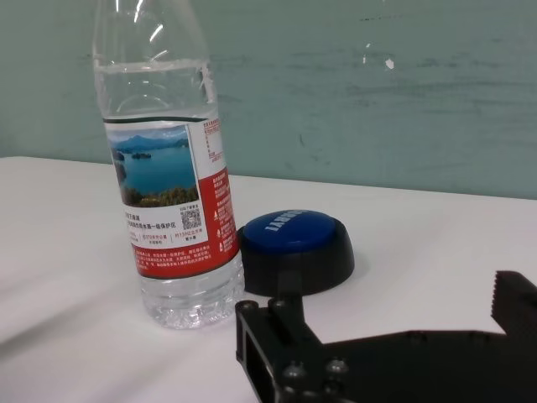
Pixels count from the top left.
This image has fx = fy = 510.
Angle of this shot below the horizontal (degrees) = 18
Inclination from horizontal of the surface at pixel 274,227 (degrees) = 8
